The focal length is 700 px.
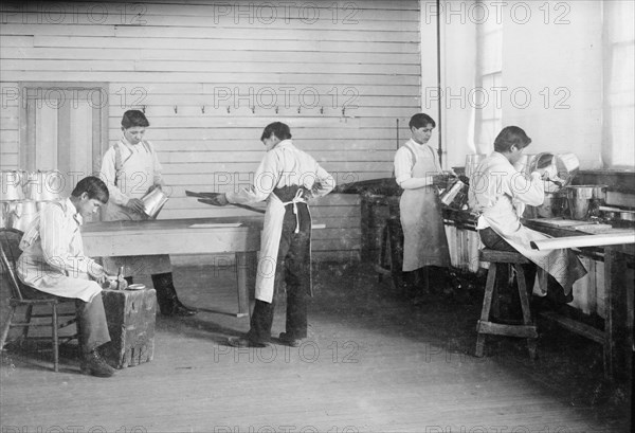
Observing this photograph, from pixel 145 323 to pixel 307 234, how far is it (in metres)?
1.35

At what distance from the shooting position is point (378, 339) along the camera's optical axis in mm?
5355

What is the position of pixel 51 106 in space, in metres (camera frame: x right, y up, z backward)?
(-3.33, 1.38, -8.77)

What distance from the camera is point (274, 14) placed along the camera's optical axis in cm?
910

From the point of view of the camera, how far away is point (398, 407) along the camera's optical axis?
12.7ft

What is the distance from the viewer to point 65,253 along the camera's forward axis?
177 inches

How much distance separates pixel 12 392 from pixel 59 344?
3.18 feet

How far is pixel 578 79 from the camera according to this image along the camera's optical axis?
19.7 ft

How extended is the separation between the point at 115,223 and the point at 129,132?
0.95 metres

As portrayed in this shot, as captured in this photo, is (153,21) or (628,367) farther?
(153,21)

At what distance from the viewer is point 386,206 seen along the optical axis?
8859 mm

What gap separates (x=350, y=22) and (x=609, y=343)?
240 inches

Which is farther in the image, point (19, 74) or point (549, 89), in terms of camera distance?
point (19, 74)

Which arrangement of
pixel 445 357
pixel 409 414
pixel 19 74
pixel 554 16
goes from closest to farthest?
1. pixel 409 414
2. pixel 445 357
3. pixel 554 16
4. pixel 19 74

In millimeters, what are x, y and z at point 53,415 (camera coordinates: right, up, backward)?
(-1426, -1075, -3787)

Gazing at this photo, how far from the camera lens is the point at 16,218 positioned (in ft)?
24.3

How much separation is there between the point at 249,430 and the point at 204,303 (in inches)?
133

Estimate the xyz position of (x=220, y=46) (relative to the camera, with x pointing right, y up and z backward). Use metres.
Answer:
(-1.24, 2.18, -8.98)

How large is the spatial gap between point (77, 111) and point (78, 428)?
6.03 m

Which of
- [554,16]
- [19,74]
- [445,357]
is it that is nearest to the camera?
[445,357]

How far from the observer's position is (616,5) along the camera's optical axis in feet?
18.4

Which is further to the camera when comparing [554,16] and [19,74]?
[19,74]

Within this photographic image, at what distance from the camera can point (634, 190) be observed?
523 centimetres
